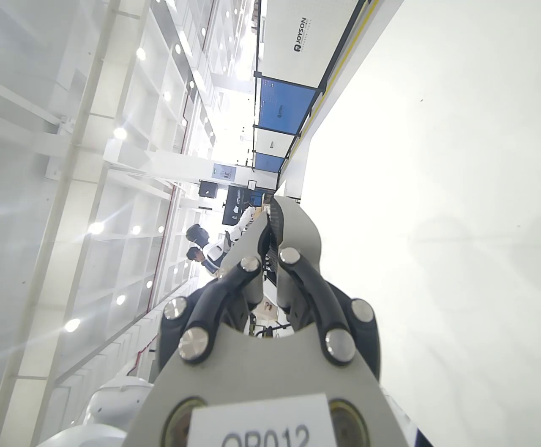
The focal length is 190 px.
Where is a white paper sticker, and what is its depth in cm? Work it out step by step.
Position in the image: (299, 421)
Endpoints: (191, 420), (330, 420)
Apparent span = 330 - 191 = 139 px
Actual span ≈ 3.3 cm
Distance from the camera = focal length · actual span / apparent span = 190 · 3.3 / 139 = 4.5 cm
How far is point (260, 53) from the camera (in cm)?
199.5
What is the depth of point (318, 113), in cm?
269.2
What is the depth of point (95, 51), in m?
2.806
